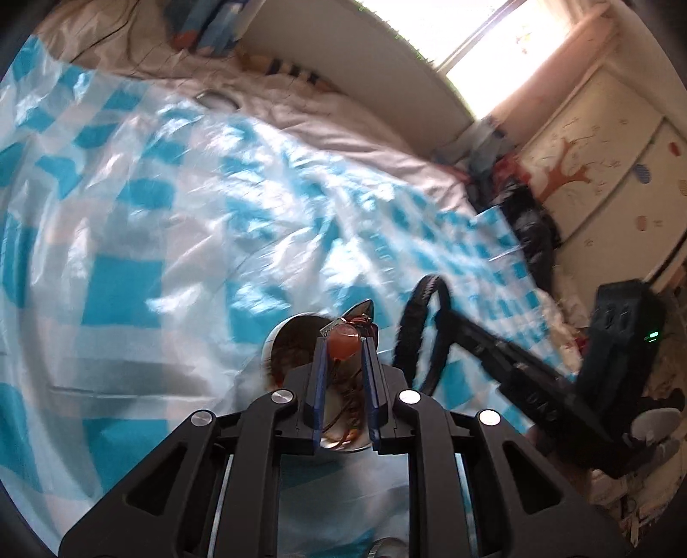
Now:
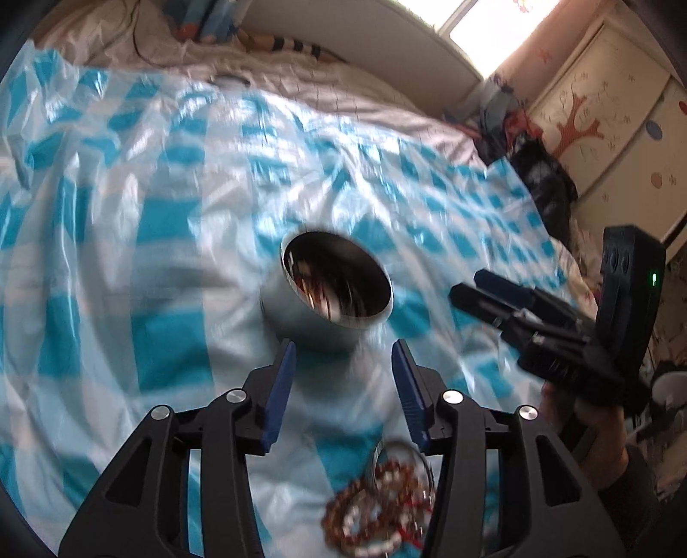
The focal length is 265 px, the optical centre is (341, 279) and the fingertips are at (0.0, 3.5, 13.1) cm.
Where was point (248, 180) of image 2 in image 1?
[224, 233]
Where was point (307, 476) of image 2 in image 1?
out of view
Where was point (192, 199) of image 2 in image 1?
[153, 259]
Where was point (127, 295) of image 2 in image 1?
[76, 392]
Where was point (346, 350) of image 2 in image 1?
[336, 462]
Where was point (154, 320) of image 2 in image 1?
[111, 427]
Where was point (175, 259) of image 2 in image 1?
[130, 347]
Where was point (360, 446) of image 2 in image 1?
[351, 551]
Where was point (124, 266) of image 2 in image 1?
[68, 353]
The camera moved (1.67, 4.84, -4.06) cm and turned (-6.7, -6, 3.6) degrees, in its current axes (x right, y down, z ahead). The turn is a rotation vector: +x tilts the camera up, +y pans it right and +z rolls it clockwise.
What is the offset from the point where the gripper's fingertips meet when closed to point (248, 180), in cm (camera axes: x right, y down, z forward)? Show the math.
In image 1: (224, 233)
Lens distortion: too large to triangulate
Depth by eye ≈ 26.4 cm
Right of the camera ≈ -10.2 cm
Down from the camera ≈ -10.8 cm
From the fingertips = (right, down, depth) − fingertips = (-10.2, -10.8, 26.4) − (0.0, 3.5, 13.1) = (-10.2, -14.3, 13.3) cm
Is that point where the fingertips would close? no
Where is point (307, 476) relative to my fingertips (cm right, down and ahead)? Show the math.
In image 1: out of view, so can't triangulate
Depth by eye ≈ 13.8 cm
Right of the camera ≈ -2.2 cm
Down from the camera ≈ 12.9 cm
From the fingertips = (right, down, depth) − fingertips = (-2.2, 12.9, 13.8) − (0.0, 3.5, 13.1) = (-2.2, 9.4, 0.7) cm
Is that point where the fingertips would close? no
